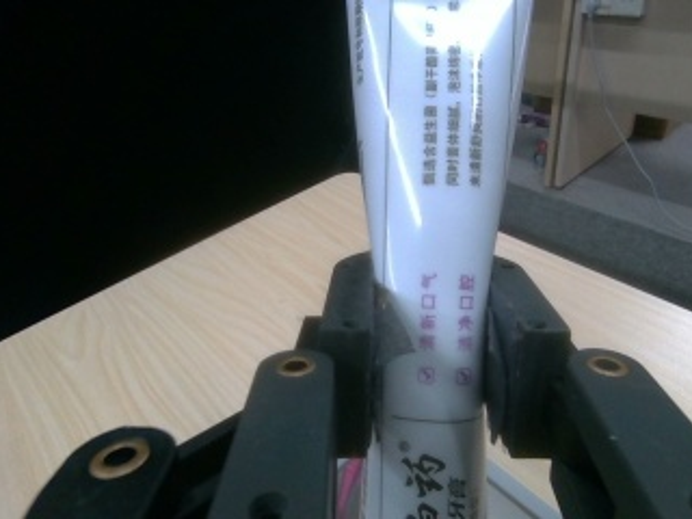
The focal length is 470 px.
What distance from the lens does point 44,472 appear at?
32.3cm

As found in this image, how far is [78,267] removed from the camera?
0.558 meters

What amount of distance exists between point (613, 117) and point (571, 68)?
325mm

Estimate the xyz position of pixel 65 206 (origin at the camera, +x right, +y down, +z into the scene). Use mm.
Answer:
(-301, -57, 527)

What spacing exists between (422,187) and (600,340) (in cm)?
31.4

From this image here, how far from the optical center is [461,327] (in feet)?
0.277

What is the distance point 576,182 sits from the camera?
165.3cm

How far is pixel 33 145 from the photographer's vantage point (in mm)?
492

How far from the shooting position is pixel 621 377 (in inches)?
2.52

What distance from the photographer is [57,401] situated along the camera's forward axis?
14.58 inches

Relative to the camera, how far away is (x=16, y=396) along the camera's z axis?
38.2cm

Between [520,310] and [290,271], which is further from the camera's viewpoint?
[290,271]

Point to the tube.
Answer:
(440, 163)

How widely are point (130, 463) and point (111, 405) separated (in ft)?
1.131

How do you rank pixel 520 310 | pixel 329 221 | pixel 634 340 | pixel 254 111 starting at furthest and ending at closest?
pixel 254 111 > pixel 329 221 > pixel 634 340 > pixel 520 310

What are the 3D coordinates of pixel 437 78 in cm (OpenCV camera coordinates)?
(1.6, -3.0, 7.8)

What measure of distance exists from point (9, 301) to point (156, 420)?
301mm

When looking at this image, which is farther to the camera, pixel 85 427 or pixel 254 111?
pixel 254 111
